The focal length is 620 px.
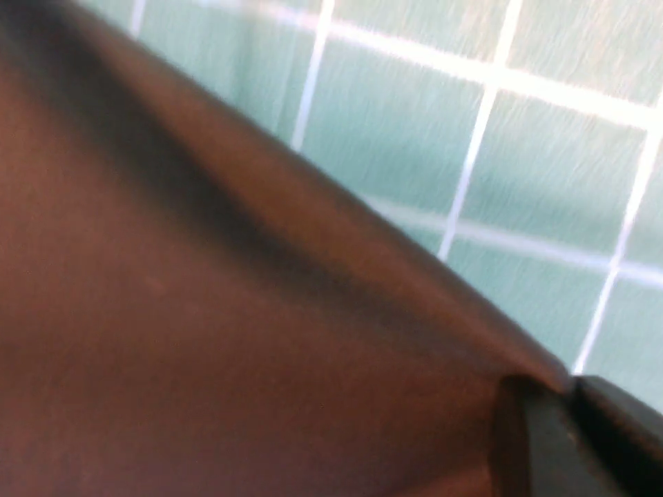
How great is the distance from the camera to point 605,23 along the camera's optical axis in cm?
14.1

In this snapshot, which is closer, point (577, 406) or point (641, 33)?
point (577, 406)

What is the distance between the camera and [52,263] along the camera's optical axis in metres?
0.14

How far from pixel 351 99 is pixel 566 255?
63 mm

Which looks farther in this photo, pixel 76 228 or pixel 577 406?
pixel 76 228

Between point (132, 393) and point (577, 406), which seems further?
point (132, 393)

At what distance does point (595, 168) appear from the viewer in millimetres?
147

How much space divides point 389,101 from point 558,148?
0.134 ft

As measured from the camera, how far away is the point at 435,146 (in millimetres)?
145

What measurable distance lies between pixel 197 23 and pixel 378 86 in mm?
42

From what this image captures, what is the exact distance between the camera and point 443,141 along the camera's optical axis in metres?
0.14

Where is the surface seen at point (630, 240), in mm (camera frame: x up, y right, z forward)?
(2, 71, 150)

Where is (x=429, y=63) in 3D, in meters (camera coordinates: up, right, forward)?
(0.042, 0.022, 0.142)

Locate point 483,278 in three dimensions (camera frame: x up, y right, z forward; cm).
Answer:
(-0.7, 3.6, 15.0)

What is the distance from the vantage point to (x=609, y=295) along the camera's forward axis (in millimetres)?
152

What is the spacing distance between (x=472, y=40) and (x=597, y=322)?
74 mm

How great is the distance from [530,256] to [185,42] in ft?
0.31

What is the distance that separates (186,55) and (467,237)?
0.08m

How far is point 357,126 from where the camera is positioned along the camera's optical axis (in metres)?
0.14

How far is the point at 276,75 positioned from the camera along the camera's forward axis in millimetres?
141

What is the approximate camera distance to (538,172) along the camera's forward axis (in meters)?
0.15
